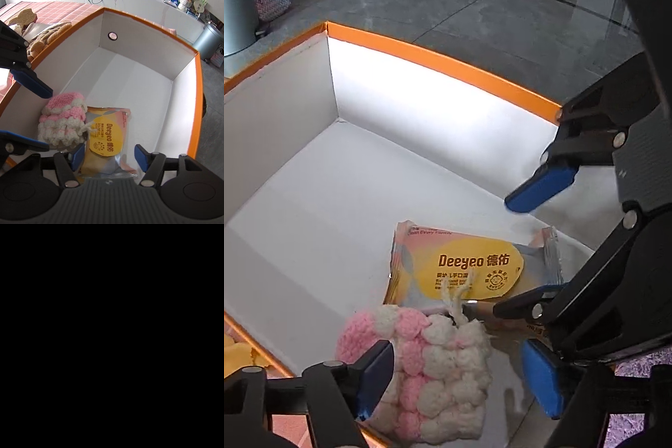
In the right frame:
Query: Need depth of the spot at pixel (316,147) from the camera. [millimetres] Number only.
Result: 304
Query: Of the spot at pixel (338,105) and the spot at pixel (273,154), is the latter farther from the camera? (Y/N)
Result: N
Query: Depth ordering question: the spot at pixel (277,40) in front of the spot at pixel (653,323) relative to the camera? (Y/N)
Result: N
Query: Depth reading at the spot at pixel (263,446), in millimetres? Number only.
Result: 53
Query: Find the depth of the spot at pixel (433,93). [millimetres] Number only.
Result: 268
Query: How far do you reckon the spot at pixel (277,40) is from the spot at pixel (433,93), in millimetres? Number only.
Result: 1285
